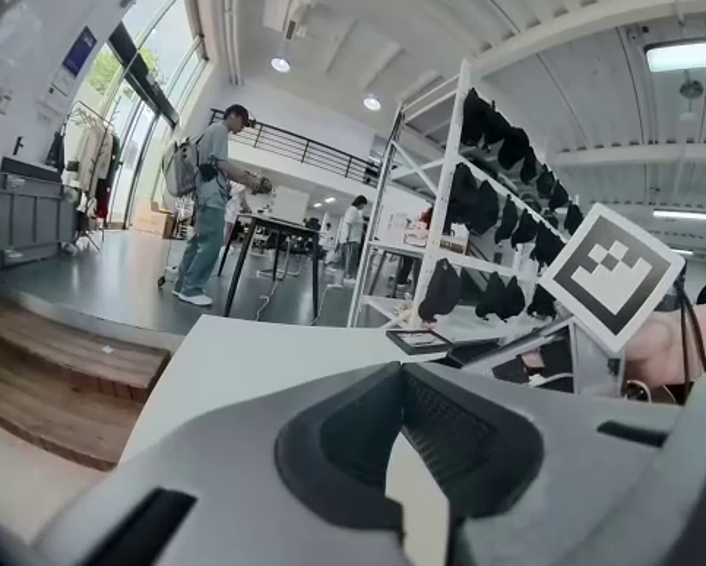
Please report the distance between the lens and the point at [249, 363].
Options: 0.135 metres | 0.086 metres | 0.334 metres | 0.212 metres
0.334 metres
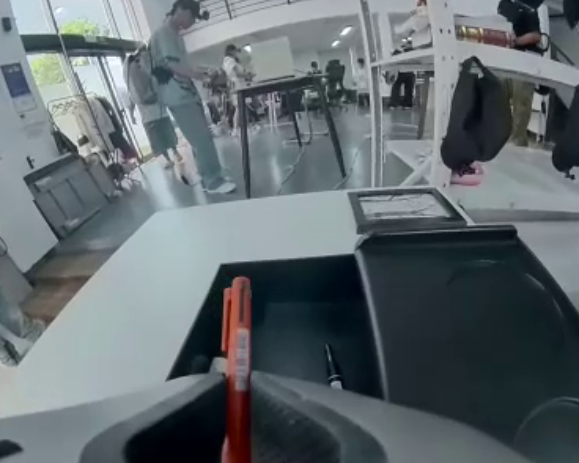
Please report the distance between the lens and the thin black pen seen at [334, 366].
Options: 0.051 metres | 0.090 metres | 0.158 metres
0.158 metres
